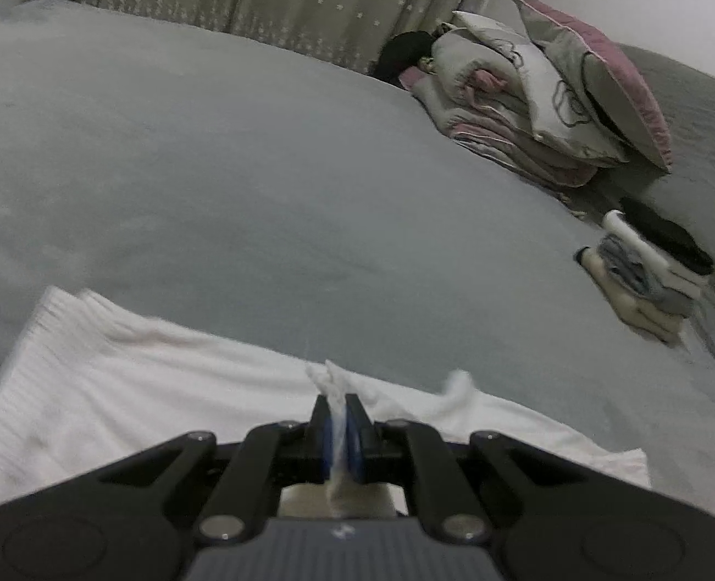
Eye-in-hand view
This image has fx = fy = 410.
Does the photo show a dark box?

No

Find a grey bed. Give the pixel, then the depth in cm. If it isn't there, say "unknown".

(x=235, y=162), 38.0 cm

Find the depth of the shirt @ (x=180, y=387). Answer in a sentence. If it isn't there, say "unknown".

It's 17.2 cm away.

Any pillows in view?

Yes

